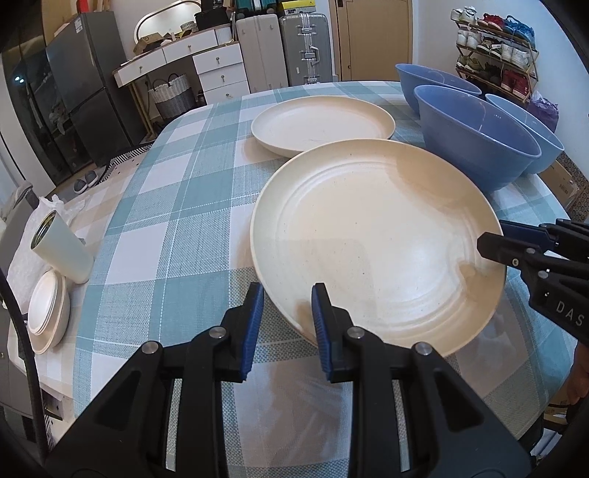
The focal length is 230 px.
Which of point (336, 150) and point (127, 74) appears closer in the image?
point (336, 150)

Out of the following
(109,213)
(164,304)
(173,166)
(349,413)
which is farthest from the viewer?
(109,213)

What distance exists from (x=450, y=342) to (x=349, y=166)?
0.21 meters

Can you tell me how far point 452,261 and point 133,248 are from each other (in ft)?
1.20

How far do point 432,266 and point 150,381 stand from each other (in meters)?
0.22

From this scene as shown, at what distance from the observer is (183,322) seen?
17.9 cm

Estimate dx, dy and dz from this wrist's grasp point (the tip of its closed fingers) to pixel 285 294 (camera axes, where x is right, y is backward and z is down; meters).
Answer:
(-0.002, -0.028, 0.012)

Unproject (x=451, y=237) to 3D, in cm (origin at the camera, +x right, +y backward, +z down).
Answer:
(16.5, -18.5, 0.7)

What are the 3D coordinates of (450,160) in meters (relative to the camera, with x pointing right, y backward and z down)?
(0.195, -0.211, -0.084)

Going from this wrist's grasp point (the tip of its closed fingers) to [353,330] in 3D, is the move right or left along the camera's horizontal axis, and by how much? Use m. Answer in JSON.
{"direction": "right", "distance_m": 0.025}

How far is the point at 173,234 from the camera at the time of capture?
0.25m

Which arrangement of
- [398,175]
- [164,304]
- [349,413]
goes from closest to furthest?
[349,413] → [164,304] → [398,175]

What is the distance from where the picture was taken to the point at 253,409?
5.03 inches

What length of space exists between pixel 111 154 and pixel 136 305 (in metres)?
2.54

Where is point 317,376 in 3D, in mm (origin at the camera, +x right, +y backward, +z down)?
(22, -141, 108)

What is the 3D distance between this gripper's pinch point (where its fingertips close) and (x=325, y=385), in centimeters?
8.4

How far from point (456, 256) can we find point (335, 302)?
13.0 cm

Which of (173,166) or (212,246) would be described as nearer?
(212,246)

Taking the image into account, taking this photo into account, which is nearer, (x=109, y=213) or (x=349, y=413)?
(x=349, y=413)

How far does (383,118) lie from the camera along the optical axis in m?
0.33

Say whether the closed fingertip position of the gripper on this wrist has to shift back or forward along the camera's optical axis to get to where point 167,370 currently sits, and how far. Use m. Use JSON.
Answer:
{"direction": "back", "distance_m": 0.071}

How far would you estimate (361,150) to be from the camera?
9.65 inches

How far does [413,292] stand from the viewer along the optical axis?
16.4 centimetres

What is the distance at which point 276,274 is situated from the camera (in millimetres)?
167

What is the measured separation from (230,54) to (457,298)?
84.71 inches

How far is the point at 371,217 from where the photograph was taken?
215 millimetres

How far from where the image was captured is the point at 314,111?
0.40m
